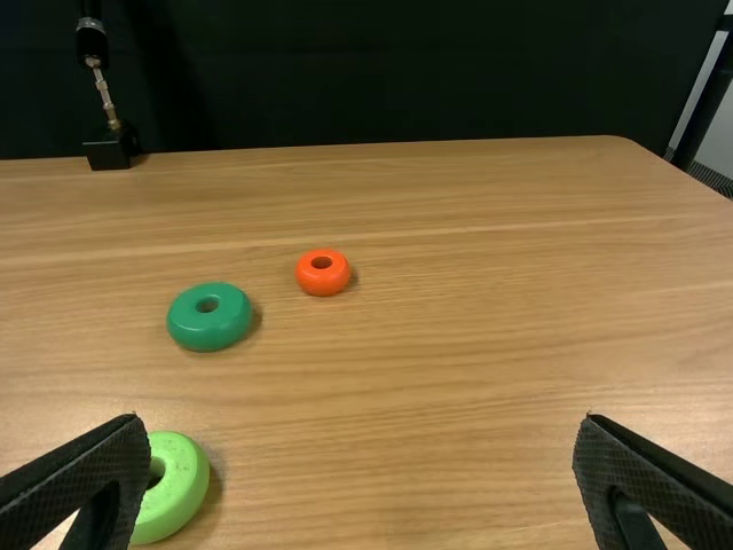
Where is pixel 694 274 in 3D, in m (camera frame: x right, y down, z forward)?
(0.287, -0.002, 0.377)

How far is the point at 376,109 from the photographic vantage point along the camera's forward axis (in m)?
0.70

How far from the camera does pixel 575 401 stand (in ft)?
0.90

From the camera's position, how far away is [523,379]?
0.29 metres

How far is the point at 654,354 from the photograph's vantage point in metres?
0.30

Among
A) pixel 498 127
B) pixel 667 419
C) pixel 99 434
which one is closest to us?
pixel 99 434

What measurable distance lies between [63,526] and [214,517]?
0.07 meters

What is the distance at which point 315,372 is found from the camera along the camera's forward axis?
0.29 metres

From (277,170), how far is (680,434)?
18.07 inches

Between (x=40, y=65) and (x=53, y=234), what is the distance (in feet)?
1.19

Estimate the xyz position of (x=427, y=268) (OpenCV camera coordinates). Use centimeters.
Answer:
(5.9, -0.7, 38.2)

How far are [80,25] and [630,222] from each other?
63.9cm

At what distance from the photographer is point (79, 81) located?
2.097ft

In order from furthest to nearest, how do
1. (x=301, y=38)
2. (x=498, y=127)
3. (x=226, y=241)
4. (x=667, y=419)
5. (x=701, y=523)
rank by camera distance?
(x=498, y=127) → (x=301, y=38) → (x=226, y=241) → (x=667, y=419) → (x=701, y=523)

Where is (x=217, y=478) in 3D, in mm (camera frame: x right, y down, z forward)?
(-75, 106, 233)

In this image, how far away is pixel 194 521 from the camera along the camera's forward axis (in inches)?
8.48

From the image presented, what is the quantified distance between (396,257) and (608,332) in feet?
0.57

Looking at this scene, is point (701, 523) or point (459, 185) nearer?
point (701, 523)

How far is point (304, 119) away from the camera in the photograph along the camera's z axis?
701mm

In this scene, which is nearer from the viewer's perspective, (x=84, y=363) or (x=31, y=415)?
(x=31, y=415)

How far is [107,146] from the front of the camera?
0.52m

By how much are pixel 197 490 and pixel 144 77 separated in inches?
24.88

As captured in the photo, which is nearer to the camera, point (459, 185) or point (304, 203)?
point (304, 203)
